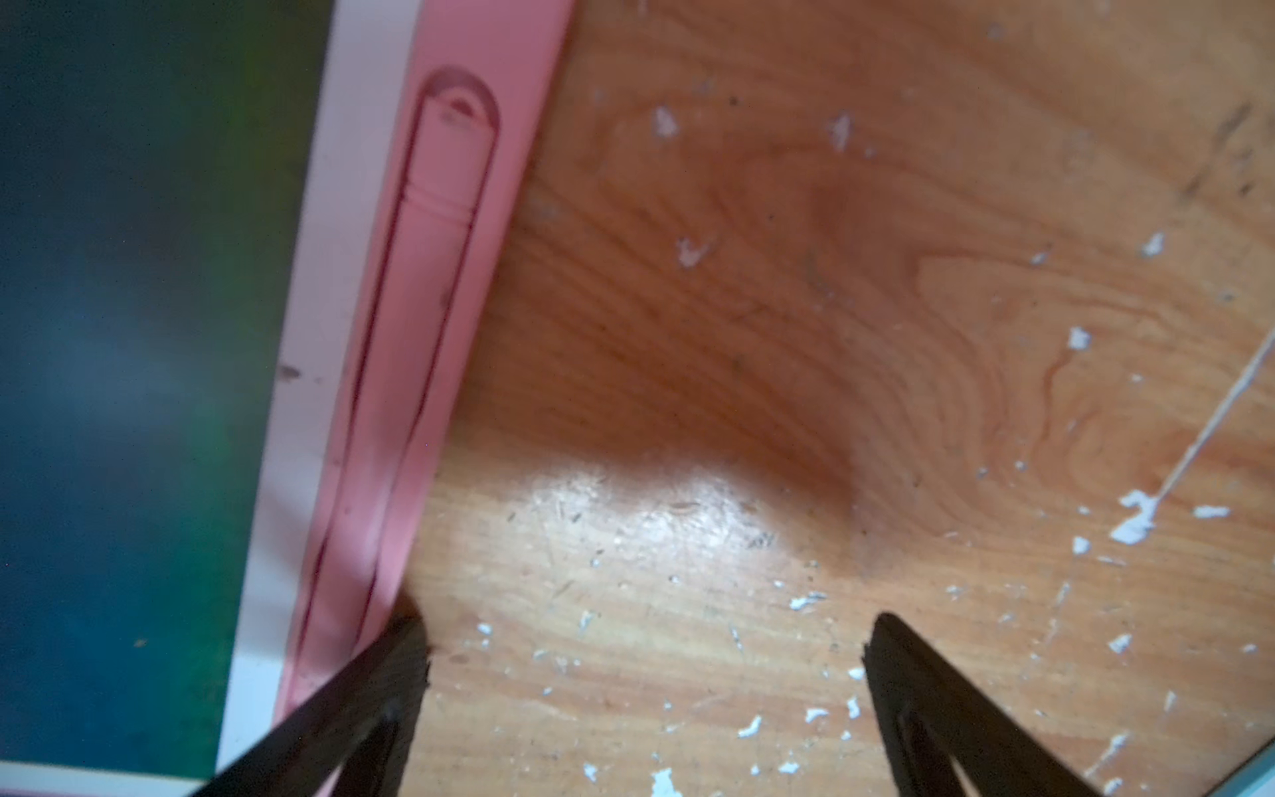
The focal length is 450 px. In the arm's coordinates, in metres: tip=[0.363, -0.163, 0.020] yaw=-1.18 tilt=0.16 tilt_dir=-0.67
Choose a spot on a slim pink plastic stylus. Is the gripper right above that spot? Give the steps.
Slim pink plastic stylus: pixel (453, 137)
Where the gripper would land: (640, 621)
Offset right in the image ≈ -0.026 m
Offset up in the image ≈ 0.090 m
Image right, in the arm's axes = (cos(yaw), sin(yaw)) = (cos(-1.18), sin(-1.18)) = (0.381, -0.925)
Image up, in the arm's axes = (-sin(yaw), cos(yaw)) = (0.925, 0.381)
Move = offset right · image right + offset up · image up = -0.026 · (0.381, -0.925) + 0.090 · (0.925, 0.381) = (0.073, 0.058) m
New position = tip + move = (0.363, -0.163) + (0.073, 0.058) = (0.436, -0.105) m
Distance to move = √(0.073² + 0.058²) = 0.093 m
Lined up (within 0.02 m)? 0.093 ≥ 0.02, so no
